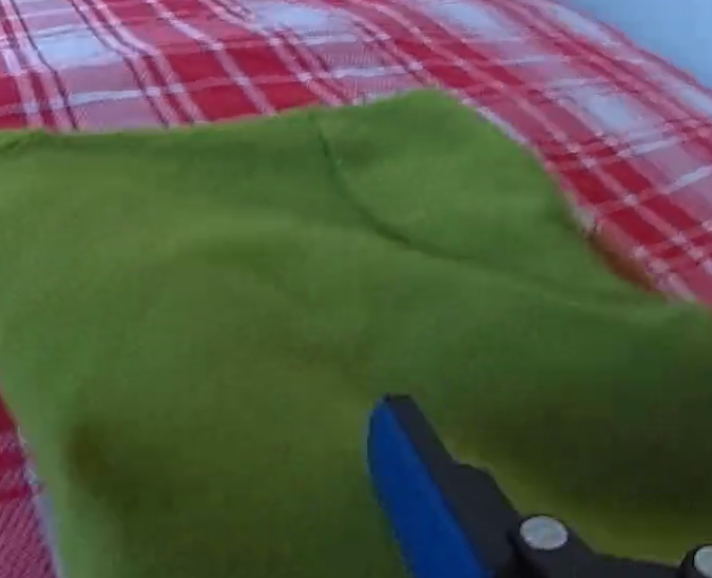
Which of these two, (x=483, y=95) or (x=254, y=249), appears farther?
(x=483, y=95)

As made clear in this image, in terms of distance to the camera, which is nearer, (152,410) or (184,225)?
(152,410)

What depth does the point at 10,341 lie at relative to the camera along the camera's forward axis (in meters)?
0.156

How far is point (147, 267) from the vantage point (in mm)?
172

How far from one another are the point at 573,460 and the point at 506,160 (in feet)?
0.397

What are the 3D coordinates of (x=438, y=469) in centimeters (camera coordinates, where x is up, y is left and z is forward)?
(-2.8, -1.4, 9.8)

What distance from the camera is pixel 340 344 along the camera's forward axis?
16.7cm

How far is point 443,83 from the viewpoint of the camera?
0.419 m

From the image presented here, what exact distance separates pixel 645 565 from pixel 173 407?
0.106 metres

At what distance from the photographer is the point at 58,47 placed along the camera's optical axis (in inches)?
14.68

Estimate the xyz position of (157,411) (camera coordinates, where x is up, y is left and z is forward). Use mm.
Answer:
(-29, 44, 141)

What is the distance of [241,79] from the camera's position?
372 mm

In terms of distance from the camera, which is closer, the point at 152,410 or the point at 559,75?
the point at 152,410

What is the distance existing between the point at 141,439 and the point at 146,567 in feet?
0.099

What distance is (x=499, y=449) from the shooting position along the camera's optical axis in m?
0.157

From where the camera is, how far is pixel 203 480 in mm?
132

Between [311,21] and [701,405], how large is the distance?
398 millimetres

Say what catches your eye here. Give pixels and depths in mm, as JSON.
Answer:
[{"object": "green sweater", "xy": [293, 318], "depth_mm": 170}]
